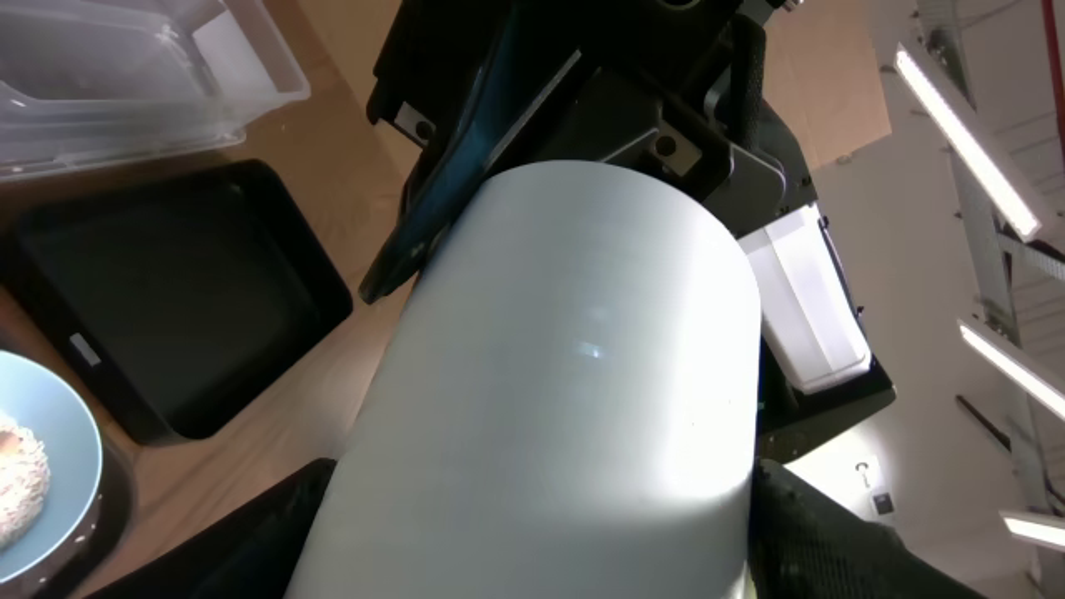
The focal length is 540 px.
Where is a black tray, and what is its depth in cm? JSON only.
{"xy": [175, 282], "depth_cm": 45.1}
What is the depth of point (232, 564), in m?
0.063
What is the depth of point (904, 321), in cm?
386.5
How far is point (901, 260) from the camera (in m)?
3.761
